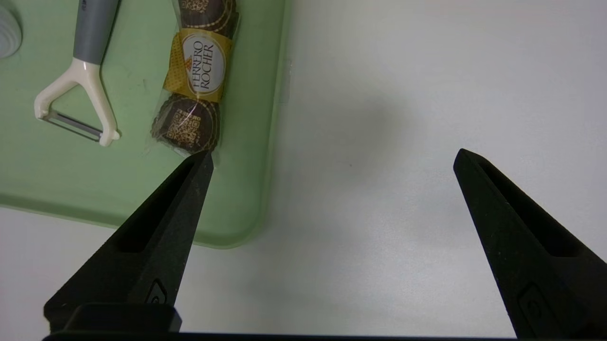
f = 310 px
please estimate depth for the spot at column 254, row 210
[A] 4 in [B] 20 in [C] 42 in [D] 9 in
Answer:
[D]
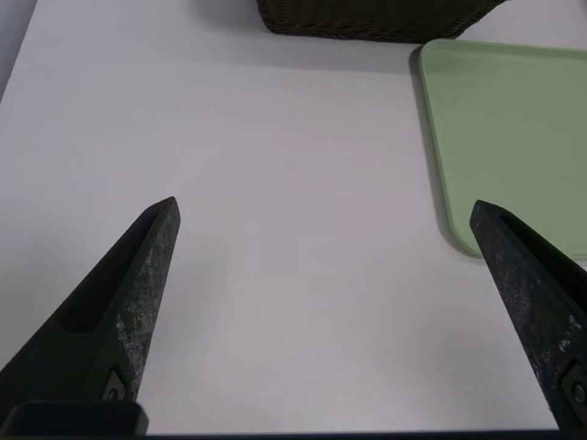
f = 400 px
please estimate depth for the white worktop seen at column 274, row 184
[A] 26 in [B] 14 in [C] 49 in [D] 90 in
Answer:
[B]
